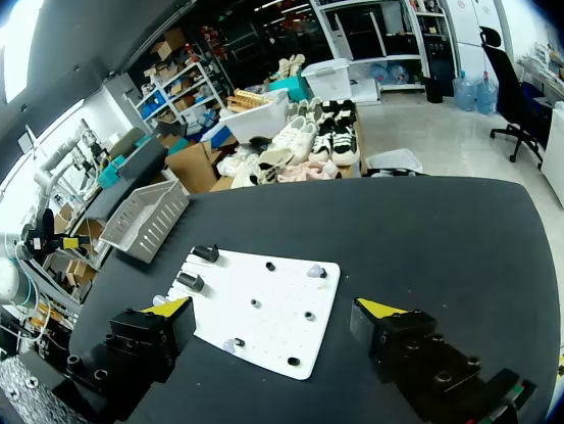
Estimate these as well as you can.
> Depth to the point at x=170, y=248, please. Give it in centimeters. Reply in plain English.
In camera coordinates, the point at x=170, y=248 has a depth of 46.6 cm.
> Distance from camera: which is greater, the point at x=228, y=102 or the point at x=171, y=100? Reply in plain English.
Of the point at x=228, y=102 and the point at x=171, y=100, the one with the larger depth is the point at x=171, y=100.
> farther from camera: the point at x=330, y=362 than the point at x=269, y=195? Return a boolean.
false
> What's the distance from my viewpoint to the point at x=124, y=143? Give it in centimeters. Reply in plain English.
In this image, the depth of the point at x=124, y=143 is roughly 277.5 cm.
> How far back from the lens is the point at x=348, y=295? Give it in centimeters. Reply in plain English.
The point at x=348, y=295 lies at roughly 25.1 cm from the camera.
